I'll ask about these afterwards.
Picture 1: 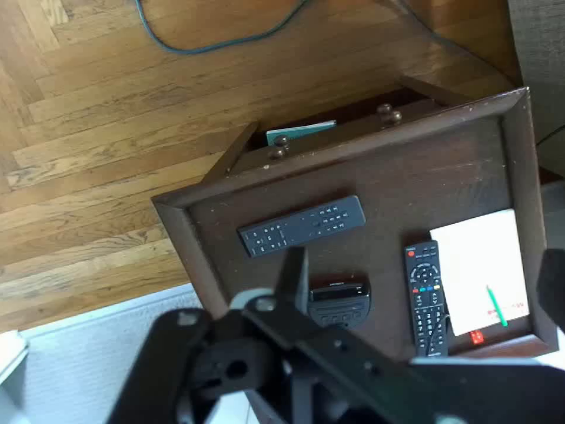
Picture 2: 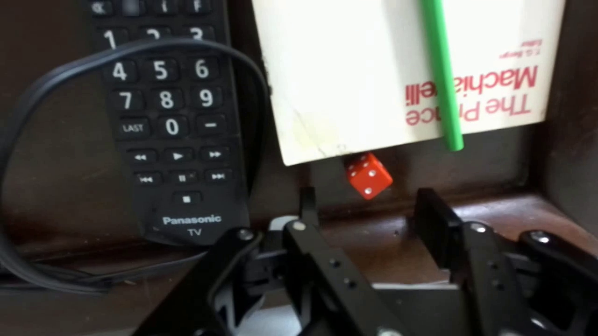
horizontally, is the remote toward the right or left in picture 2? left
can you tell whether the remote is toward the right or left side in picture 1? right
